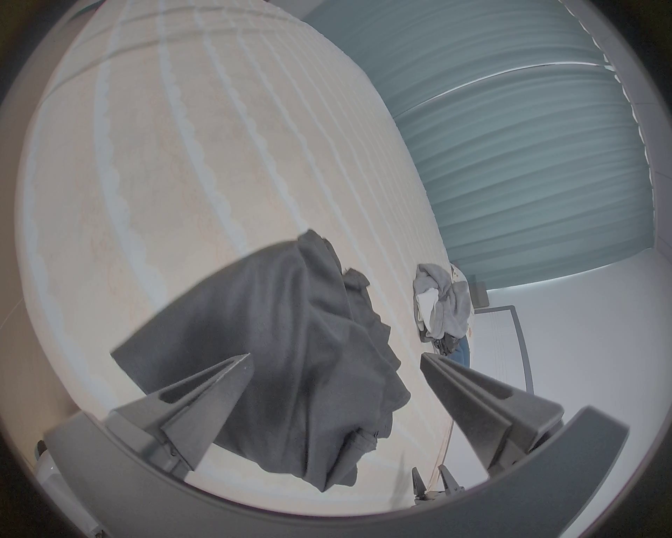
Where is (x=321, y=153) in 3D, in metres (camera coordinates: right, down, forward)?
(-0.021, -0.181, 0.257)

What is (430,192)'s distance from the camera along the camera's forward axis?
4.341ft

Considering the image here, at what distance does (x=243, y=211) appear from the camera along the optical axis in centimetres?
15.3

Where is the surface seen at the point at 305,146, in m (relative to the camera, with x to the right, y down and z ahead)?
(-0.043, -0.177, 0.232)

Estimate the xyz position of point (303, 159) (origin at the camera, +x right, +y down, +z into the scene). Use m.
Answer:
(-0.042, -0.150, 0.225)

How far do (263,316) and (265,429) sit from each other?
96 mm

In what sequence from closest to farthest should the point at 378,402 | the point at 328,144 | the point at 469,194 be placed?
the point at 378,402, the point at 328,144, the point at 469,194

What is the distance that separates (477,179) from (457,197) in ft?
0.703

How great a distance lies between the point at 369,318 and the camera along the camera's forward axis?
24.9 cm

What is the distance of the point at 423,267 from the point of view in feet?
1.651

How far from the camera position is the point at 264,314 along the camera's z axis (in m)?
0.125

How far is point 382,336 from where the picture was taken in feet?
0.859

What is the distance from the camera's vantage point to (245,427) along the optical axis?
0.333ft

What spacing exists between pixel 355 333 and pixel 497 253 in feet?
5.656

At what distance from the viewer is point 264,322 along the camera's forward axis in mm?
124

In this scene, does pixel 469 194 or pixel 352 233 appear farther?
pixel 469 194

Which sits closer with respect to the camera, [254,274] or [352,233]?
[254,274]

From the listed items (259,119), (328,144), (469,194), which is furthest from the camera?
(469,194)

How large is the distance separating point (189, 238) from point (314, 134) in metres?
0.253

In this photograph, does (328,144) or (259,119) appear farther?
(328,144)

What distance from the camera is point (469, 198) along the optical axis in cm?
117.8

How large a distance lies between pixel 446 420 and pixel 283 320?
1008mm
